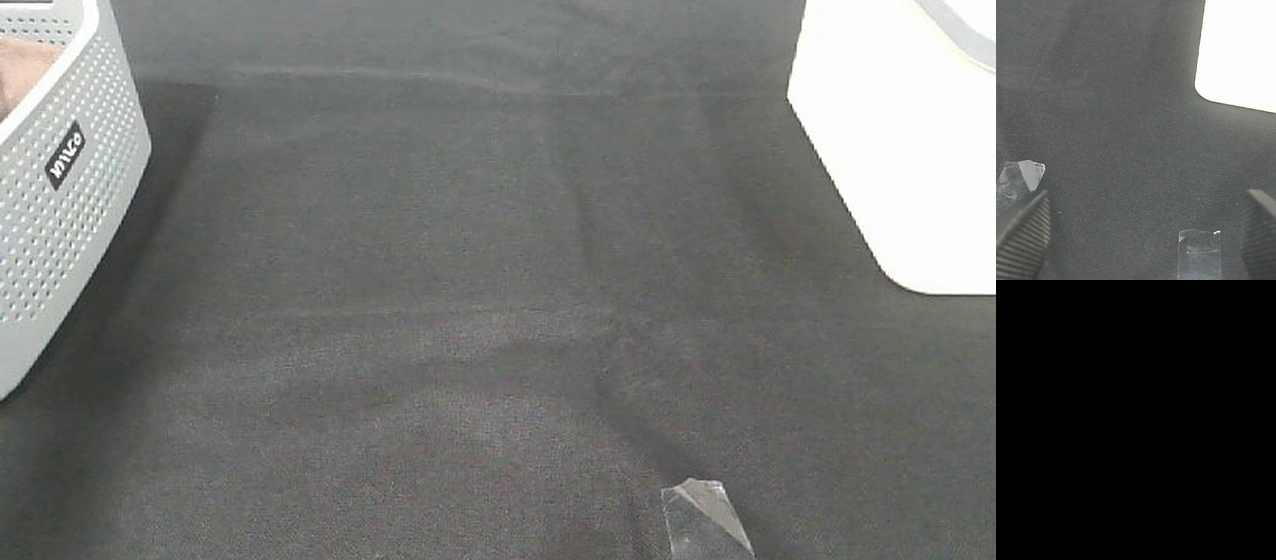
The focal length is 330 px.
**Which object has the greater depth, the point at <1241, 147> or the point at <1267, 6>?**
point at <1241, 147>

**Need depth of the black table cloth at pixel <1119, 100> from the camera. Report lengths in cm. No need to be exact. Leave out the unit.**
47

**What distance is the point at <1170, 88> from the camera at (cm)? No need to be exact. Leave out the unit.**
49

